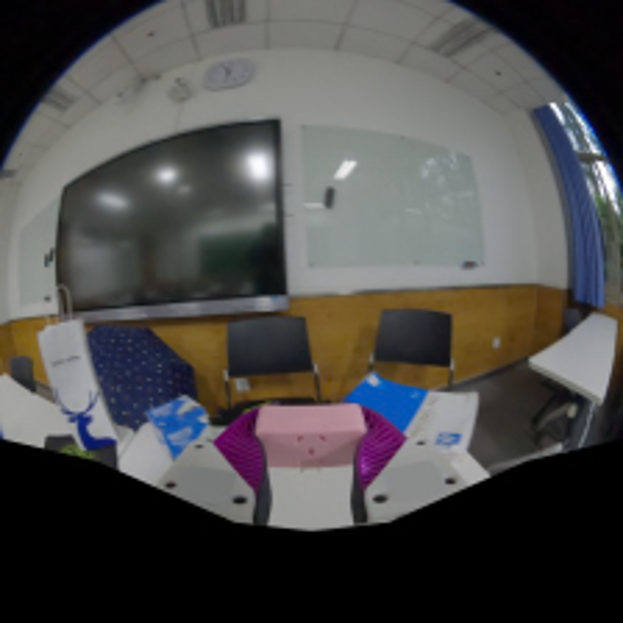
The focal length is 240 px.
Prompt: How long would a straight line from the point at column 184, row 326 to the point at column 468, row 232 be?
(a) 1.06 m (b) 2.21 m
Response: (b)

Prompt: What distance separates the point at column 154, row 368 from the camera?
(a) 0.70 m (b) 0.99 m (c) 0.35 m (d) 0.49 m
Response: (b)

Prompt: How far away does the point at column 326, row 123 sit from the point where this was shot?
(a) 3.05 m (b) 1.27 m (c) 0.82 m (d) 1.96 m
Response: (b)

